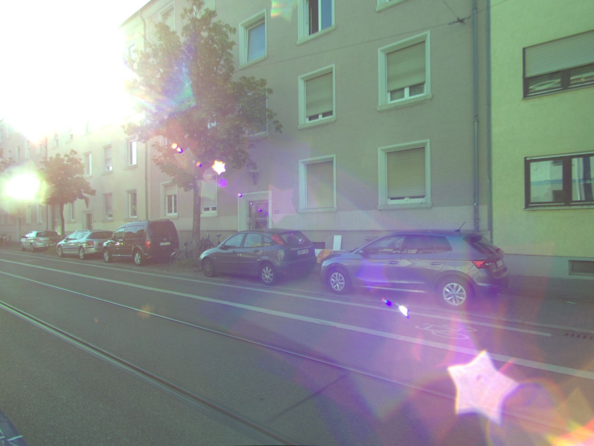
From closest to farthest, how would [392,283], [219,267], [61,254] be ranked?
[392,283], [219,267], [61,254]

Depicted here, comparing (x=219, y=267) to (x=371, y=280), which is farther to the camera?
(x=219, y=267)

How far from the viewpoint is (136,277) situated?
12095 mm

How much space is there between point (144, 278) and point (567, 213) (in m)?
11.7

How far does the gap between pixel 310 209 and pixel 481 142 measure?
6.10 meters

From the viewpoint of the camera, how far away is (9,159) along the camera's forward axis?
40.4 metres

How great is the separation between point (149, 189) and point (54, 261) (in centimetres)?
607

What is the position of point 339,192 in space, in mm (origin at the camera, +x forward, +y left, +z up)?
(13073, -1476, 1039)

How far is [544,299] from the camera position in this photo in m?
7.91

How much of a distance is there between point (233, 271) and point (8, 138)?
4393 cm

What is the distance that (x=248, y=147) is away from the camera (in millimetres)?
15881

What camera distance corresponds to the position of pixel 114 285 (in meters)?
9.82

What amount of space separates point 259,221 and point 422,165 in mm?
7173

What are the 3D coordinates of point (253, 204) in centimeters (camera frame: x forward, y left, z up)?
(1616, 193, 78)

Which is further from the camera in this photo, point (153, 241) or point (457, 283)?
point (153, 241)

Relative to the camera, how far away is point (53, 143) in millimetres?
31273

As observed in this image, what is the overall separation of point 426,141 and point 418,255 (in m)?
4.92

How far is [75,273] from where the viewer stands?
12869 mm

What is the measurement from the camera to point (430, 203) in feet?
36.5

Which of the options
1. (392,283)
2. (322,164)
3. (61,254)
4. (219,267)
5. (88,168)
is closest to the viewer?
(392,283)

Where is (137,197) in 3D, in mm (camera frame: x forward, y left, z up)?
(21919, 9626, 1494)

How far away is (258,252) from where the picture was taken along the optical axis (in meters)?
10.2

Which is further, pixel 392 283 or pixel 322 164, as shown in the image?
pixel 322 164
